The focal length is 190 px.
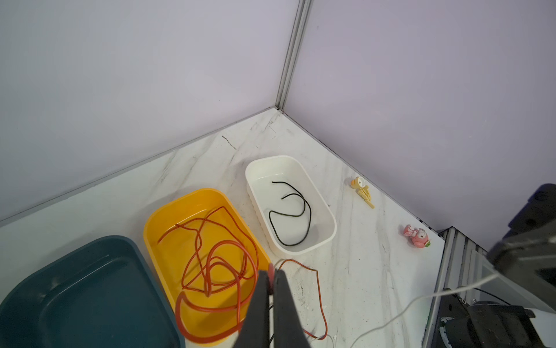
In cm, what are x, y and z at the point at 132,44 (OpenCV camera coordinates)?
(-26.6, -22.5, 37.1)

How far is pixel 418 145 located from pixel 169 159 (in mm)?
715

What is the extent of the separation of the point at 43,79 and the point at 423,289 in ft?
2.772

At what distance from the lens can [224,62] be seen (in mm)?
543

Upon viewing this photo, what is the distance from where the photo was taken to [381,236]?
531 mm

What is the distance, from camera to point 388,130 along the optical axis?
61.4 cm

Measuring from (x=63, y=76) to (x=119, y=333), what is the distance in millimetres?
404

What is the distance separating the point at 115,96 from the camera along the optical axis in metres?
0.402

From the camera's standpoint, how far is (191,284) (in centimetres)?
36.7

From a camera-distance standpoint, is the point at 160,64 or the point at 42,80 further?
the point at 160,64

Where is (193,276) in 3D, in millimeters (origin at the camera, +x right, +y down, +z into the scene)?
(-153, 189, 377)

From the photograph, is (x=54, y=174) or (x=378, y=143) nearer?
(x=54, y=174)

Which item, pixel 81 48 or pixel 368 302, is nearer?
pixel 81 48

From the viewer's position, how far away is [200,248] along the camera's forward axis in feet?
1.338

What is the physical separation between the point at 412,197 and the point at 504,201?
19.9 centimetres

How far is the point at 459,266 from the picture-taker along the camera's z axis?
52.8 cm

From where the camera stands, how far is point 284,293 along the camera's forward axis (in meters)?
0.076
